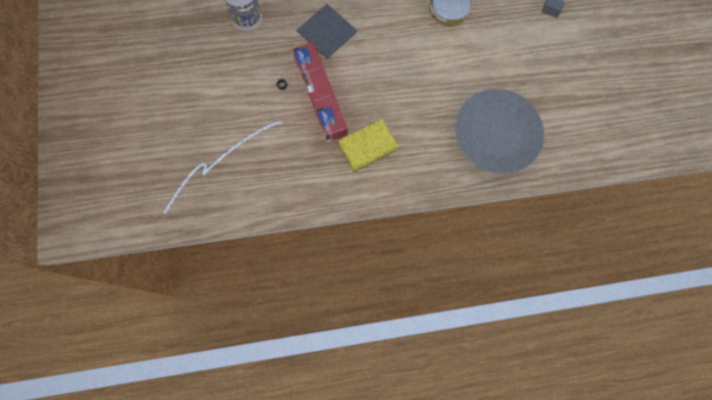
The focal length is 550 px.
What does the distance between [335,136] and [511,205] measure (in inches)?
38.38

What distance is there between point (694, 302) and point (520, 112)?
117.1 centimetres

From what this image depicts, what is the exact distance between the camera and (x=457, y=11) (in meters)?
1.085

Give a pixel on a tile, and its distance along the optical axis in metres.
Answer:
(327, 31), 1.102 metres

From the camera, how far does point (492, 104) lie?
3.506 feet

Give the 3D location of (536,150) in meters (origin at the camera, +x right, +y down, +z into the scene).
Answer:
(0.350, -0.096, 1.038)

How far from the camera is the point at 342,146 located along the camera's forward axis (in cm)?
102.1

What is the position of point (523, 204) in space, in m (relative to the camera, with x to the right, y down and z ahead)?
(0.567, 0.015, 1.822)

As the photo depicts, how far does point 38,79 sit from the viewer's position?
3.516ft

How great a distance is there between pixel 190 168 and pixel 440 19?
1.882 feet

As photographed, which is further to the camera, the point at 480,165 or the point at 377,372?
the point at 377,372

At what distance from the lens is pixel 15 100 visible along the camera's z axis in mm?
984

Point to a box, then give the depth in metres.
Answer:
[320, 92], 1.035 metres

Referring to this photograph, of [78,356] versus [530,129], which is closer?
[530,129]

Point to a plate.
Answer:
(499,130)

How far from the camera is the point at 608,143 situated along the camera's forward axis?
1062mm

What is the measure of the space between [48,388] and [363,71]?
0.743 meters

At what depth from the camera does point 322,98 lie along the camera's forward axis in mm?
1032

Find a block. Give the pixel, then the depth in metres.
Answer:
(553, 7), 1.100 metres

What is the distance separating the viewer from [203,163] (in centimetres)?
103.4
